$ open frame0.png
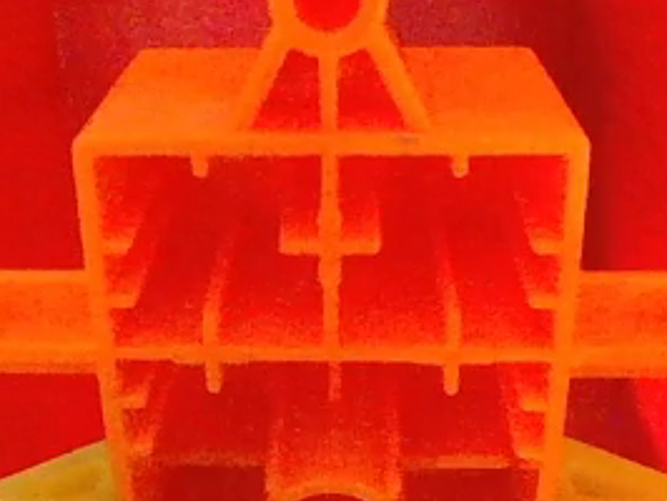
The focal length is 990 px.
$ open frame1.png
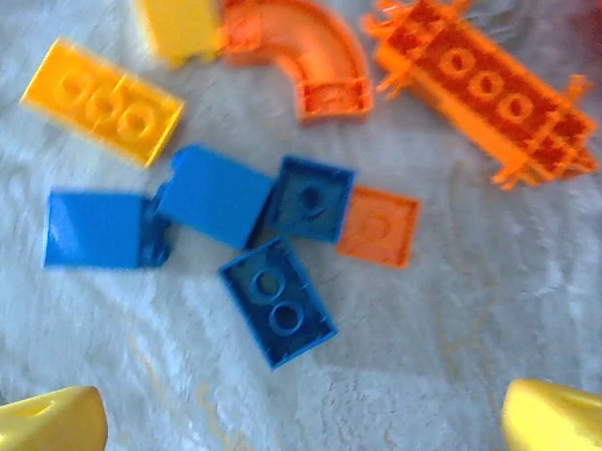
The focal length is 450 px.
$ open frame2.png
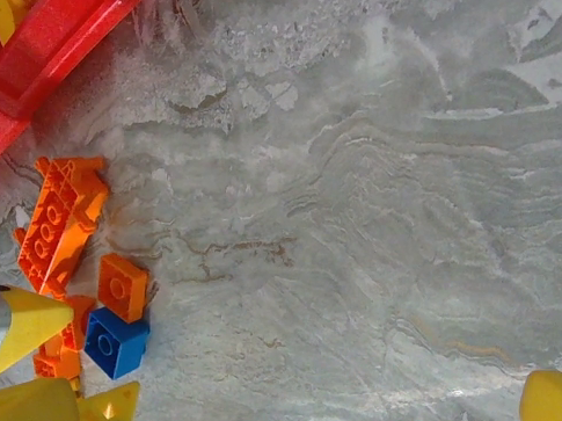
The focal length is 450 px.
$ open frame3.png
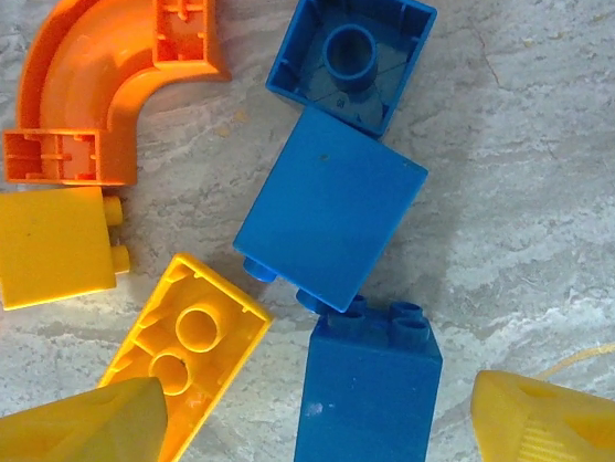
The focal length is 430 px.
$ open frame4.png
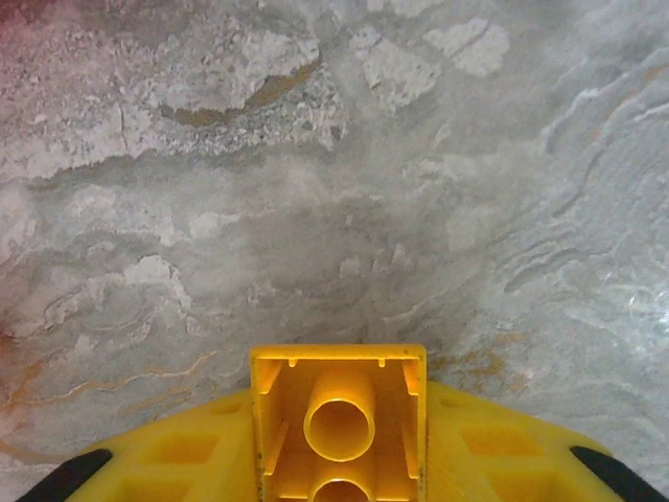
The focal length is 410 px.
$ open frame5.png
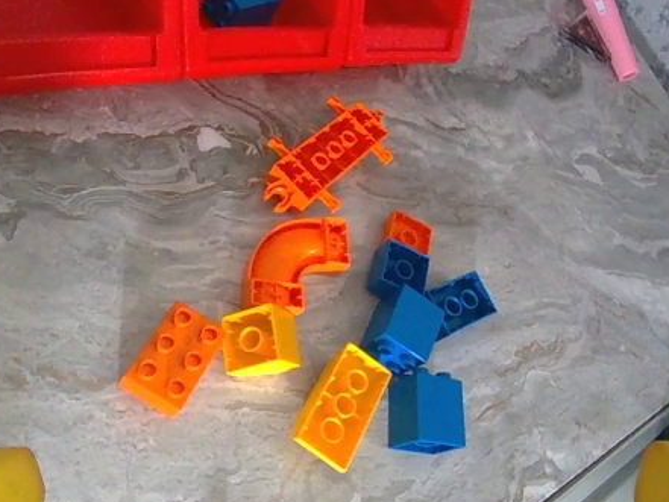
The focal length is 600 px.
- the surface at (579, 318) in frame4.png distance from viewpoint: 0.090 meters
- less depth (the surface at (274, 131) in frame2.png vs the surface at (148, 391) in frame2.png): the surface at (274, 131) in frame2.png
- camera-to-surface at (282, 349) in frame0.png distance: 0.065 meters
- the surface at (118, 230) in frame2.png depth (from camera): 0.282 meters
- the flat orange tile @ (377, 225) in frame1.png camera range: 0.204 meters
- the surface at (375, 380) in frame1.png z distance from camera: 0.208 meters
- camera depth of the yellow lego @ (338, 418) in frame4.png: 0.086 meters
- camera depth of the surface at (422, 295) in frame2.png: 0.176 meters
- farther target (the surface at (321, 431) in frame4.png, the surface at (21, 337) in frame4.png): the surface at (21, 337) in frame4.png
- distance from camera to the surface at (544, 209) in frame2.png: 0.147 meters
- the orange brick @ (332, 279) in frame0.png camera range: 0.063 meters
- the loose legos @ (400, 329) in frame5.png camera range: 0.344 meters
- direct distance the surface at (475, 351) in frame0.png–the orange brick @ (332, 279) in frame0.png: 0.010 meters
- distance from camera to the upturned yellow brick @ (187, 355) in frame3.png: 0.121 meters
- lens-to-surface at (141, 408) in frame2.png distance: 0.299 meters
